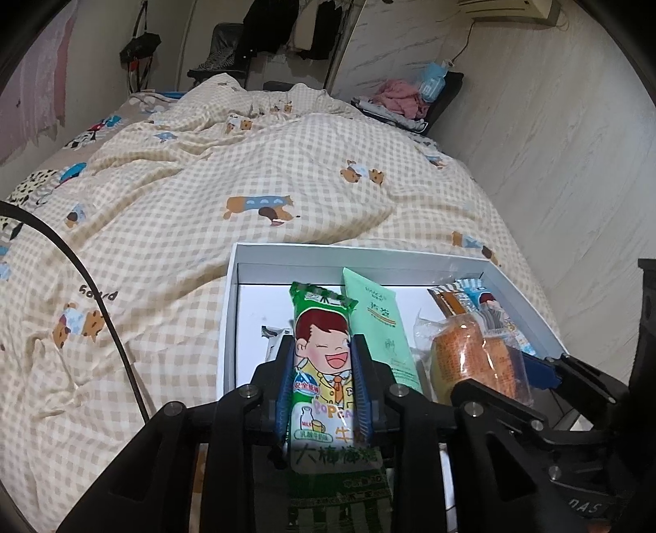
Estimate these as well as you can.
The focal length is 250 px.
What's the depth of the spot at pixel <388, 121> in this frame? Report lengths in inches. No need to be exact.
45
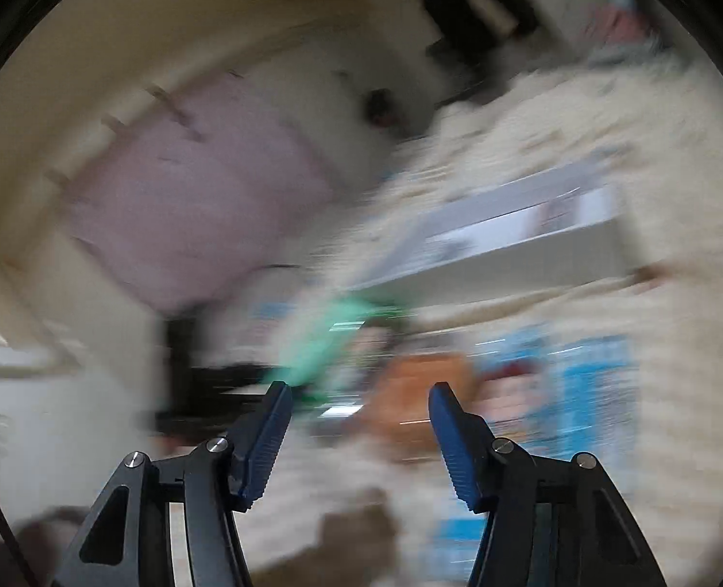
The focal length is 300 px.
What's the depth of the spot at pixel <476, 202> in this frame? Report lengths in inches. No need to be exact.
14
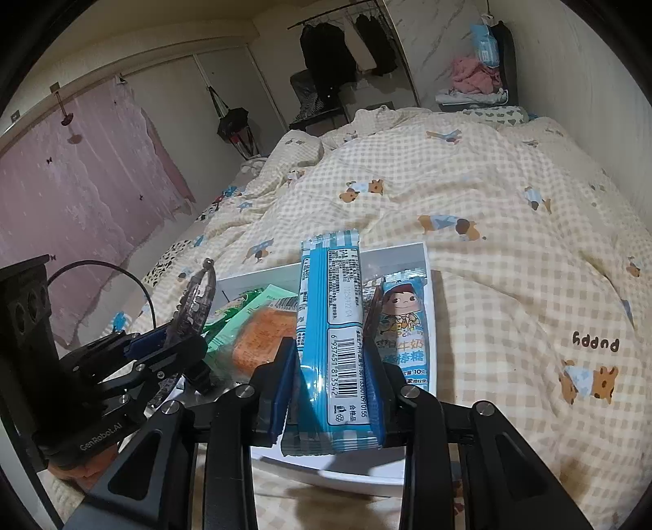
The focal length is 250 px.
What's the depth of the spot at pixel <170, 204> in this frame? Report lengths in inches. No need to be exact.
55
